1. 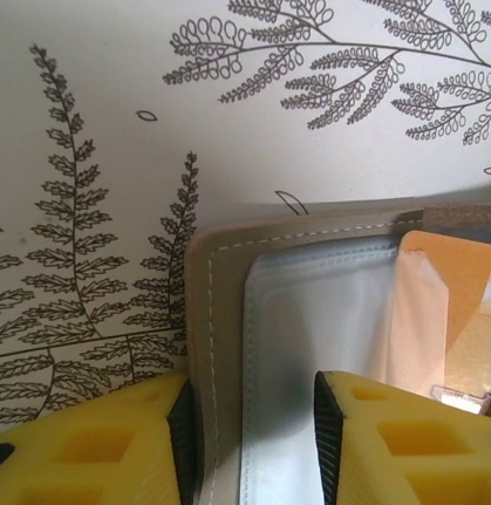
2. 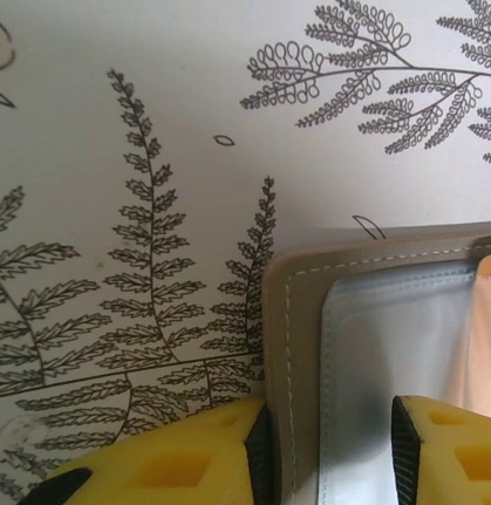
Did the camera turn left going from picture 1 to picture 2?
Yes
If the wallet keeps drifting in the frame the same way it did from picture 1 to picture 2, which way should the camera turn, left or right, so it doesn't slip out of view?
Right
